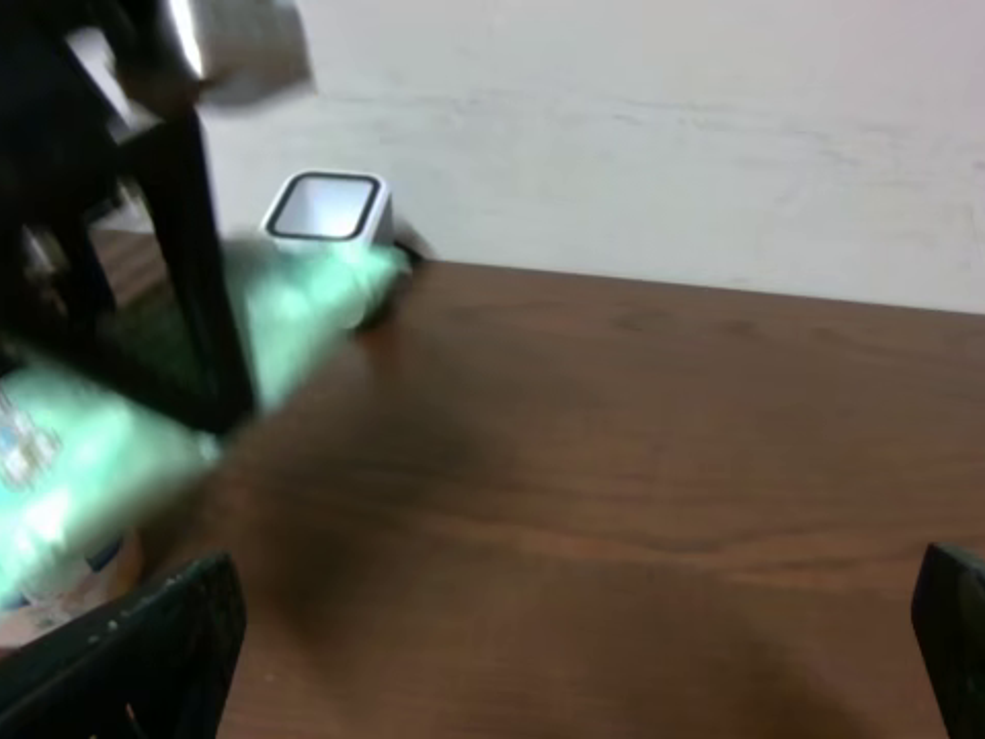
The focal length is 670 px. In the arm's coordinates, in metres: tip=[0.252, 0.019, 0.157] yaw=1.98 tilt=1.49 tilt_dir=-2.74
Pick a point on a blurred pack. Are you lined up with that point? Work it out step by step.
Blurred pack: pixel (56, 485)
Spot straight below the gripper: below the image
Gap right in the image ~ -0.125 m
Gap up in the image ~ 0.061 m
Image right, in the arm's axes = (cos(yaw), sin(yaw)) = (cos(1.98), sin(1.98)) = (-0.398, 0.917)
Image up, in the arm's axes = (-sin(yaw), cos(yaw)) = (-0.917, -0.398)
Move = gap right * image right + gap up * image up = -0.125 * (-0.398, 0.917) + 0.061 * (-0.917, -0.398) = (-0.006, -0.139) m
New position = tip + move = (0.252, 0.019) + (-0.006, -0.139) = (0.246, -0.120) m
Length of the move = sqrt((-0.006)**2 + (-0.139)**2) = 0.139 m
Lined up (within 0.02 m)? 0.139 >= 0.02, so no
